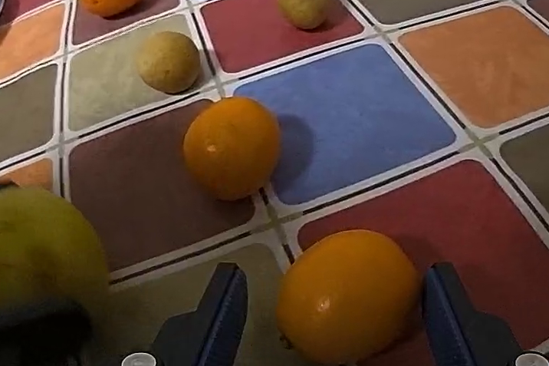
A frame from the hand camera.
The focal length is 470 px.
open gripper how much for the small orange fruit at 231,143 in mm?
about 32 mm

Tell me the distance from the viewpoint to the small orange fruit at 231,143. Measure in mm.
about 144 mm

